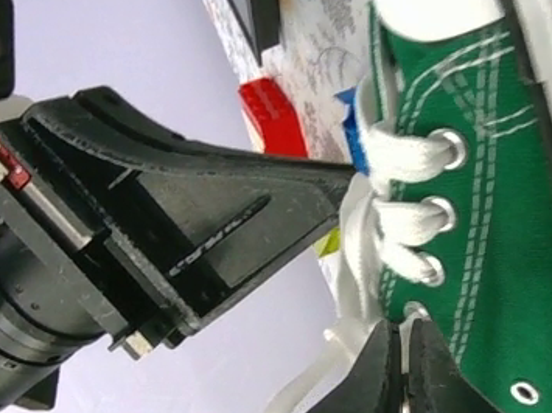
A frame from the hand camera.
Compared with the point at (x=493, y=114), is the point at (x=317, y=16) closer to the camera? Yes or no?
no

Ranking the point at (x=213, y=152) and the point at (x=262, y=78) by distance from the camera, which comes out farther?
the point at (x=262, y=78)

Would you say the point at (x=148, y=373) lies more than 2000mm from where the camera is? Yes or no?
no

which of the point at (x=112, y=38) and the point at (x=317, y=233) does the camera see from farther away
the point at (x=112, y=38)

